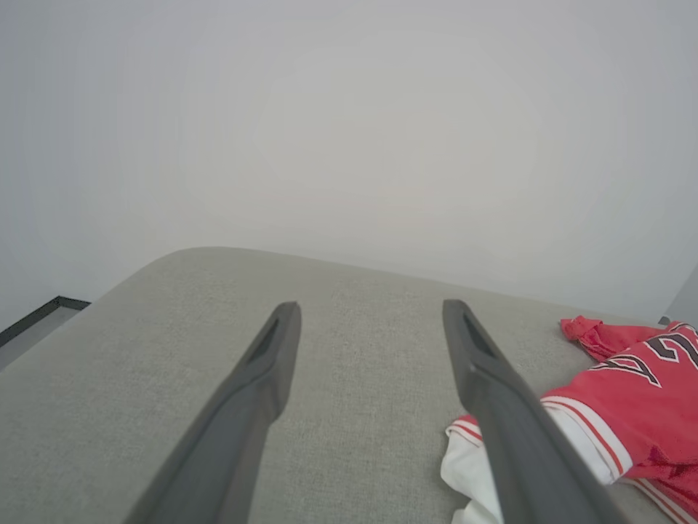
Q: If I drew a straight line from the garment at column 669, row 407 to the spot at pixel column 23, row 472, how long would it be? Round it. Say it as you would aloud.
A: Forty-four centimetres
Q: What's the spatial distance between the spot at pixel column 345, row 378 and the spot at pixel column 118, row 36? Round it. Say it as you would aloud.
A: Sixty-seven centimetres
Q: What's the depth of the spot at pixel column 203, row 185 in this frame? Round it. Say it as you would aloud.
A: Seventy-one centimetres
